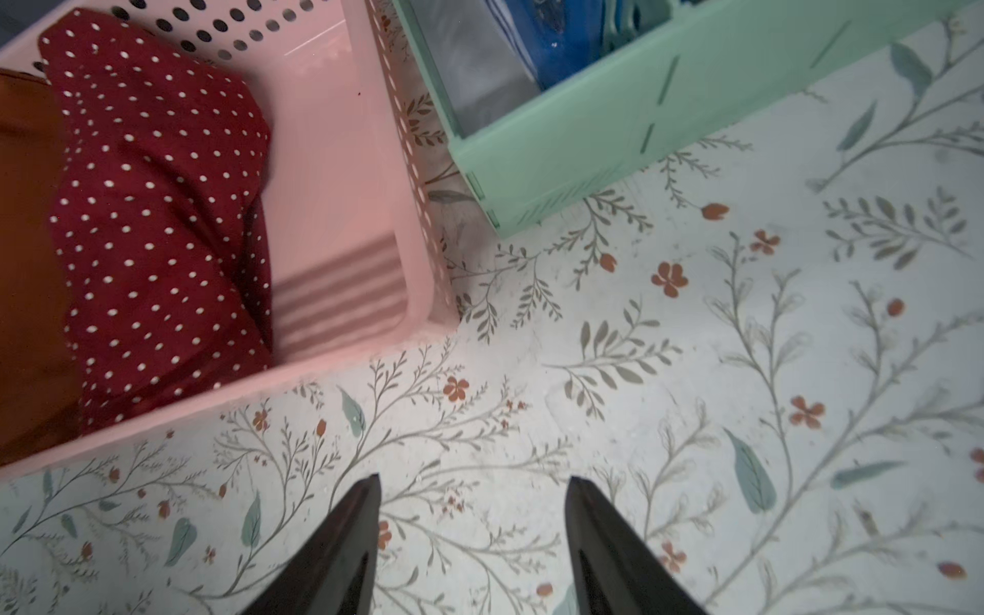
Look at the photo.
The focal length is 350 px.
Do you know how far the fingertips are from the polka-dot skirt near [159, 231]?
~22.0cm.
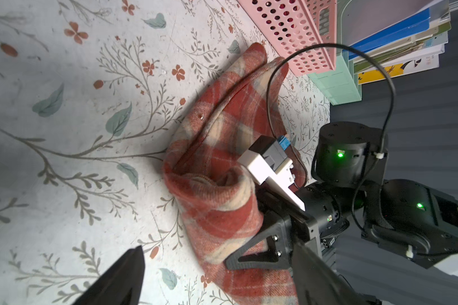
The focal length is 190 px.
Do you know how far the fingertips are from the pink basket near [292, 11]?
~34.1cm.
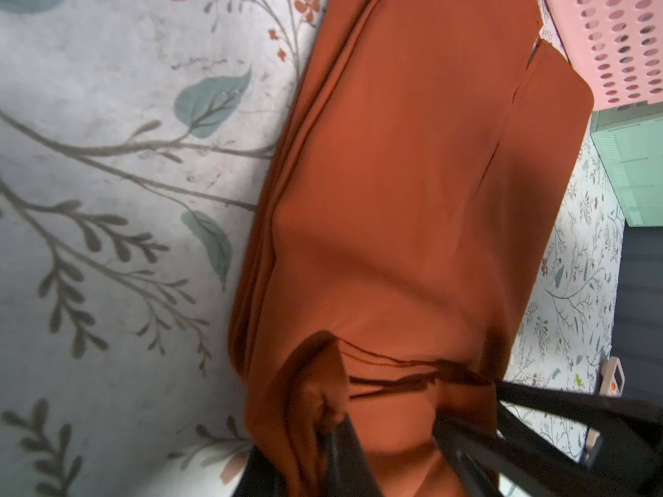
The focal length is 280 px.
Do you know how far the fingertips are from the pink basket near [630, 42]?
~41.2cm.
